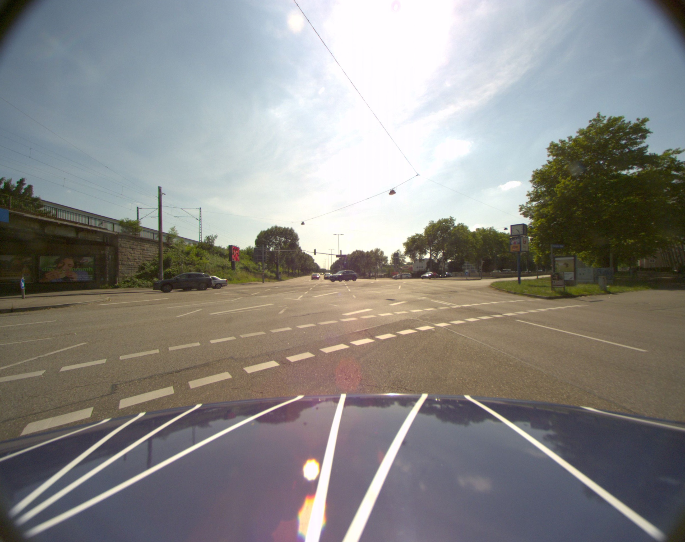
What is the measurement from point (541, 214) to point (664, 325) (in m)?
26.6

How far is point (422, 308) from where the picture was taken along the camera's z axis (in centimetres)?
1037

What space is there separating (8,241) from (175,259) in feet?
44.2

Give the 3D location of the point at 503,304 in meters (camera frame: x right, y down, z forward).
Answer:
(7.54, 1.46, 11.40)

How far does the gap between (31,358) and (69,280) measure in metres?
28.6

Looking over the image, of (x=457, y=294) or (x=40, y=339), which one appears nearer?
(x=40, y=339)

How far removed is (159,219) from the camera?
27.6m

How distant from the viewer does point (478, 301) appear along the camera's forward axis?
497 inches

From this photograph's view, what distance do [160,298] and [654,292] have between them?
100 feet

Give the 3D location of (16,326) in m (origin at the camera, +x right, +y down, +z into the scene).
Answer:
(-10.60, 1.70, 7.79)

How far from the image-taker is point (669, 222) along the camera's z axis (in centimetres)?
2104

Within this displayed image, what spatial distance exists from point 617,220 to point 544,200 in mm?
7907

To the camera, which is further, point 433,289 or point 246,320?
point 433,289

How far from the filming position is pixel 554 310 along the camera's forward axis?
9782 millimetres

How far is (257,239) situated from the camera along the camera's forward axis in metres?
56.9

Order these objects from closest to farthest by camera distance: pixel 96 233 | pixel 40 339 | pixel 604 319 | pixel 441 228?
pixel 40 339
pixel 604 319
pixel 96 233
pixel 441 228

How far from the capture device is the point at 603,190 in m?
23.8

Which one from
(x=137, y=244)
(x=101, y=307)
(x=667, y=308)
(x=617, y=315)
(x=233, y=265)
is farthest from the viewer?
(x=233, y=265)

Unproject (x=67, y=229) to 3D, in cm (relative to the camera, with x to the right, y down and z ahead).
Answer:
(-2594, -412, 2258)

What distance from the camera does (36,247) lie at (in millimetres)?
22768

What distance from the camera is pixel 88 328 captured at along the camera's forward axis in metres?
7.32

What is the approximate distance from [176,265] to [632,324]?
40.6 metres

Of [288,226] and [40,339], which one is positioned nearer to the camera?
[40,339]
